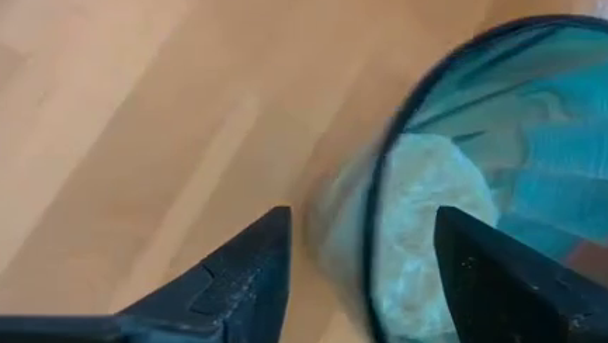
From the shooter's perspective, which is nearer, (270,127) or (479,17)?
(270,127)

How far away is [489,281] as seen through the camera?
0.08 metres

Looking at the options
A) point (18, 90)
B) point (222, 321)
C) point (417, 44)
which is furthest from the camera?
point (417, 44)

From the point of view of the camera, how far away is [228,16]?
235mm

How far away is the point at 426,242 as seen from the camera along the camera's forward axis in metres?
0.13

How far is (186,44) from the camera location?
231 mm

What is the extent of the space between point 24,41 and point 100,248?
10.5cm

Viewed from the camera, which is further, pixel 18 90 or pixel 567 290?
pixel 18 90

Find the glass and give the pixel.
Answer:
(541, 167)

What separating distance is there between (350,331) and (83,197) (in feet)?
0.47

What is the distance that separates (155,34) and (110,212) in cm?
9.1

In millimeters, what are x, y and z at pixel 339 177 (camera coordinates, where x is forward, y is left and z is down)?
(235, -18, 3)

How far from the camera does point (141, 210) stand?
0.723ft

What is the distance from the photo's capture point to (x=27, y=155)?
214 mm

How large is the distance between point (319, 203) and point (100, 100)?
0.12 m

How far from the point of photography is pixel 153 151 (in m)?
0.22

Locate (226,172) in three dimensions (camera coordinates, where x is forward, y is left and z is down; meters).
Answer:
(0.228, 0.038, 0.000)

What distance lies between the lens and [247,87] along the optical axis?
23.4cm
